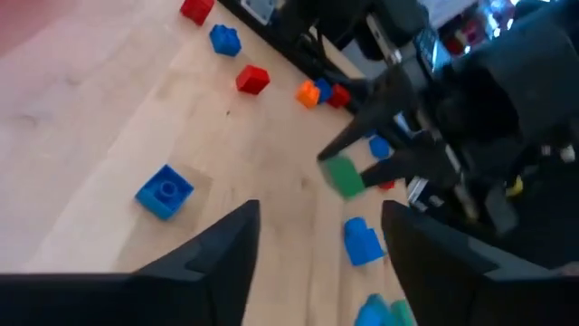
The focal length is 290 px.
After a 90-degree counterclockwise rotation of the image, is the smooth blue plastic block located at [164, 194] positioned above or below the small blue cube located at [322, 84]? below
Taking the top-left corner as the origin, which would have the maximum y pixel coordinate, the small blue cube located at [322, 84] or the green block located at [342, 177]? the green block
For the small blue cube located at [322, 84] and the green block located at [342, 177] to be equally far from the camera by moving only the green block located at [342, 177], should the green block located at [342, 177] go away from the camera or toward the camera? away from the camera
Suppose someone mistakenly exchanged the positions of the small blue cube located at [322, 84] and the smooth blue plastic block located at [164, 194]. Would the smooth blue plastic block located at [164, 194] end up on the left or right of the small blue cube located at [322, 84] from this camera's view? right
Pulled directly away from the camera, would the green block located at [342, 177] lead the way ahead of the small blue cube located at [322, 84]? no
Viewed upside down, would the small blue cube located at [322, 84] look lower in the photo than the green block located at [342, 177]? yes
